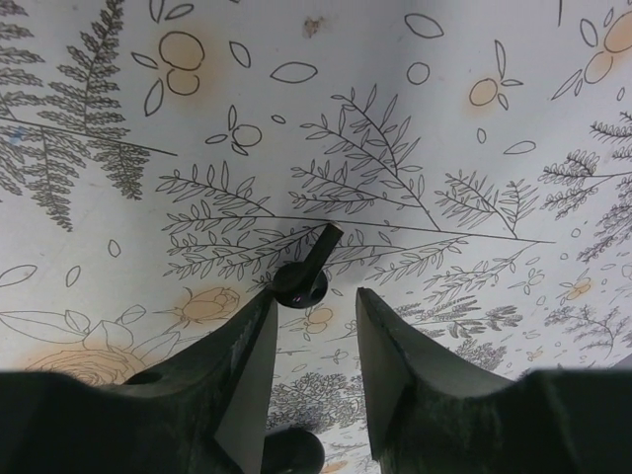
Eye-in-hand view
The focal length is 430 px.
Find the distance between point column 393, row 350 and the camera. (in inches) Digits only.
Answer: 3.5
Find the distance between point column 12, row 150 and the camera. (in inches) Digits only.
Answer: 3.6
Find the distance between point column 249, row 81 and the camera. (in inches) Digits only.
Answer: 3.8
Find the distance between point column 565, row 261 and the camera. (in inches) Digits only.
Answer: 7.6
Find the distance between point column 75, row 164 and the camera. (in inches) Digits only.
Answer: 3.8
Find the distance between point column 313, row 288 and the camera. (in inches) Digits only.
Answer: 5.6
